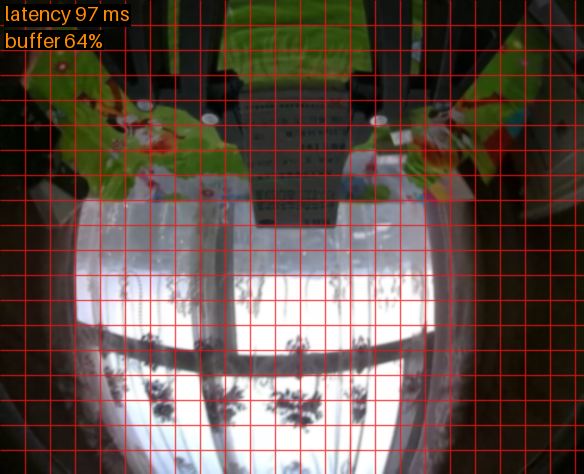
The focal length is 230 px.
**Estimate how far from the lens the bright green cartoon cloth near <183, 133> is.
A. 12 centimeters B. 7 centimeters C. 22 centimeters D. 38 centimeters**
D

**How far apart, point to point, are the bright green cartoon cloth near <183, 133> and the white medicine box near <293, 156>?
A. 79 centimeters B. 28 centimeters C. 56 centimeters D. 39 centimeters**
D

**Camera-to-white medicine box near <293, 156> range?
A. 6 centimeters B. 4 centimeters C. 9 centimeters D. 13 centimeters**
C

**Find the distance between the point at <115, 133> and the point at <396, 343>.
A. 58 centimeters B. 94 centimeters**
B

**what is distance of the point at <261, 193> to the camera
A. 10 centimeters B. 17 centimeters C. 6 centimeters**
A

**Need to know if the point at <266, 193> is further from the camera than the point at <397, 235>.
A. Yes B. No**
B

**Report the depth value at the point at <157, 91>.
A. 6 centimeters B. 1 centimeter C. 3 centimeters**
A

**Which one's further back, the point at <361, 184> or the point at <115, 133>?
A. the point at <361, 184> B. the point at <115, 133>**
A

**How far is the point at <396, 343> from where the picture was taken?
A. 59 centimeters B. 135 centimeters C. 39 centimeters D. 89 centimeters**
A

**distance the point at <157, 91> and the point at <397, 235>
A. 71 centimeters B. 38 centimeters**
A

